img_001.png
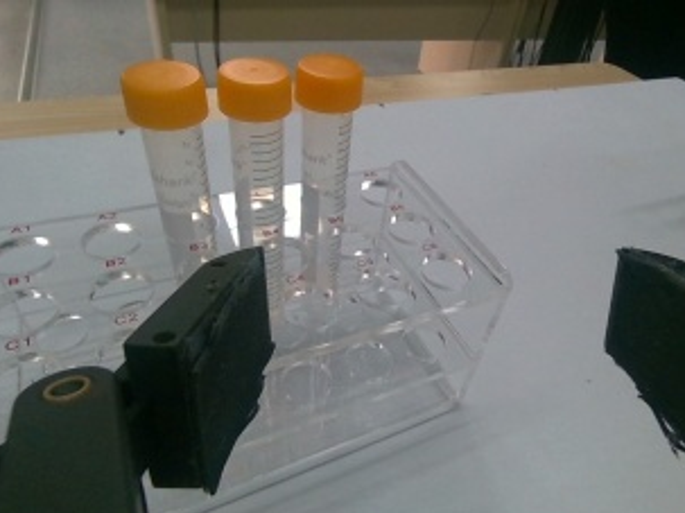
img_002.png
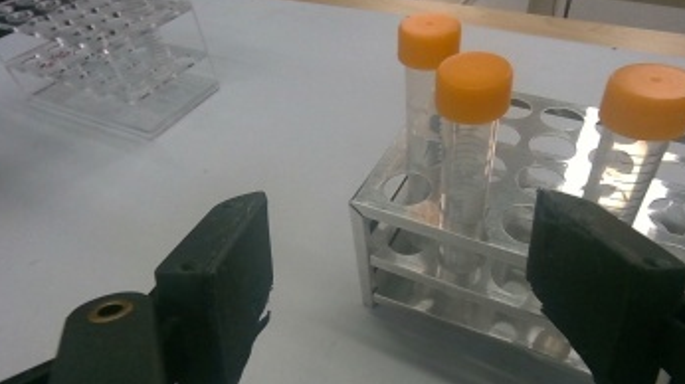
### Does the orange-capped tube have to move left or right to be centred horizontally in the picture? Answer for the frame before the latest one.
right

